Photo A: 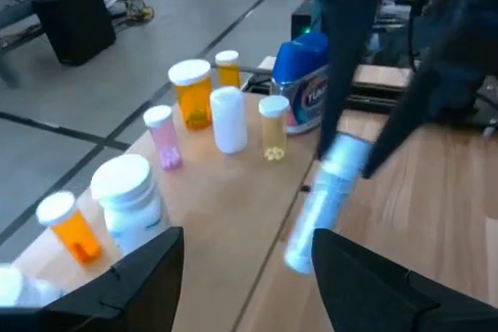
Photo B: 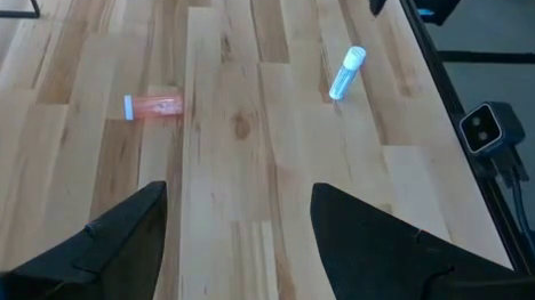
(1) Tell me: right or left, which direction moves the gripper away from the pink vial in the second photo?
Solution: right
